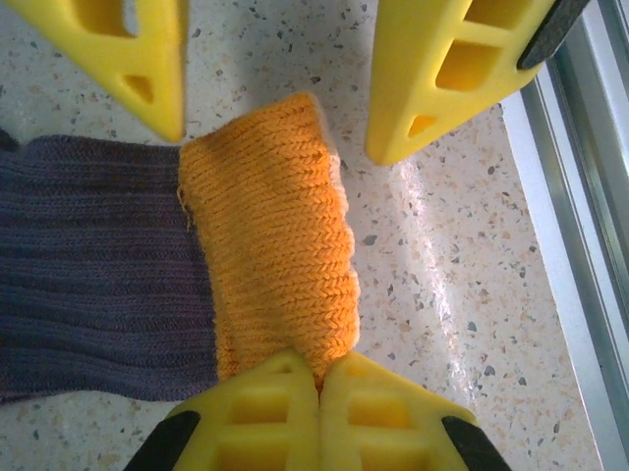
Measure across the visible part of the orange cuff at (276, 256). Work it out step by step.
True size ~ 5.7 cm
Endpoints: (244, 115), (297, 349)
Size in the image = sqrt((297 - 244)**2 + (349 - 115)**2) = 240 px
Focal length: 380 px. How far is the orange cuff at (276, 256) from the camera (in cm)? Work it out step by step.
Depth = focal length * true size / size in the image = 380 * 5.7 / 240 = 9.0 cm
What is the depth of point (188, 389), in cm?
11.5
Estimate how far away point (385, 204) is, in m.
0.138
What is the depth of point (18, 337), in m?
0.112
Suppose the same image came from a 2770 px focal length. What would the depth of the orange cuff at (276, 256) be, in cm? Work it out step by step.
Depth = focal length * true size / size in the image = 2770 * 5.7 / 240 = 65.8 cm
